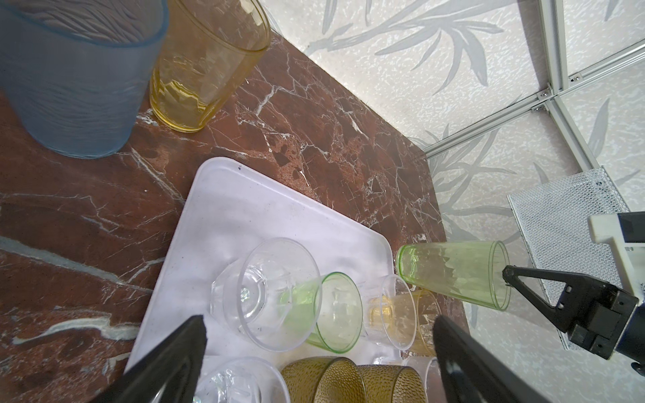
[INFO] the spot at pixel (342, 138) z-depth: 496 millimetres
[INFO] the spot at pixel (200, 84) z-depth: 201 millimetres
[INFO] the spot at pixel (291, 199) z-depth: 341 millimetres
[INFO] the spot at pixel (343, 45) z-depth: 522 millimetres
